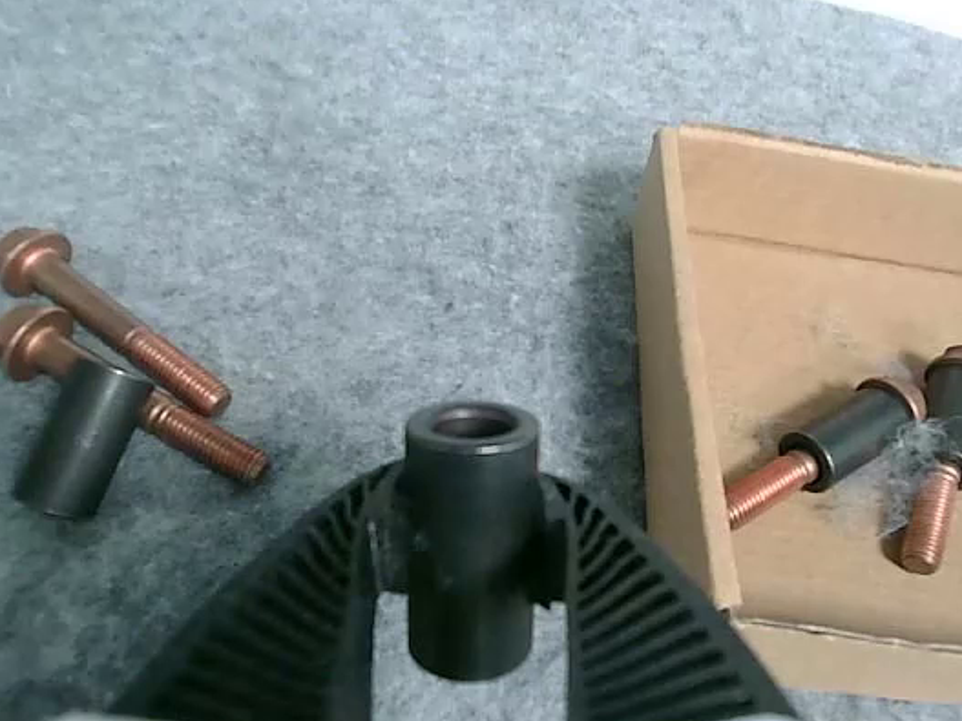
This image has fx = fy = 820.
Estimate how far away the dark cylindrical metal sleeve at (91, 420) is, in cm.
17.0
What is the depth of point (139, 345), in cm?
20.6
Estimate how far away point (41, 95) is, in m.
0.27
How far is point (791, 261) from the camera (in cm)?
27.9
